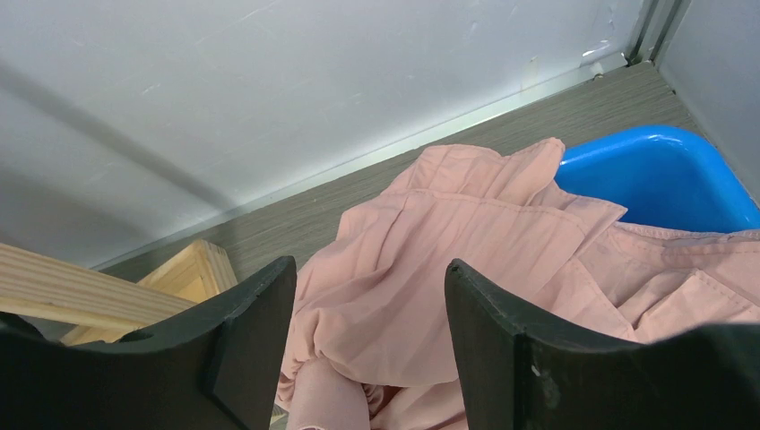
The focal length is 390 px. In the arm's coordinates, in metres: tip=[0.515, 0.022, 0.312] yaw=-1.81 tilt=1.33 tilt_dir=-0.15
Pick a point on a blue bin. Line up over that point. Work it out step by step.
Blue bin: pixel (662, 170)
Spot straight below the gripper: (406, 301)
Gap right in the image ≈ 0.183 m
Gap up in the image ≈ 0.119 m
Image right, in the arm's axes = (cos(yaw), sin(yaw)) = (cos(-1.81), sin(-1.81)) = (-0.237, -0.972)
Image up, in the arm's axes = (-sin(yaw), cos(yaw)) = (0.972, -0.237)
Move = gap right × image right + gap up × image up = 0.183 × (-0.237, -0.972) + 0.119 × (0.972, -0.237) = (0.072, -0.206) m
Target = tip + move = (0.515, 0.022) + (0.072, -0.206) = (0.587, -0.184) m
Length of the move = √(0.072² + (-0.206)²) = 0.218 m
Lined up already (within 0.02 m)? 0.218 ≥ 0.02, so no
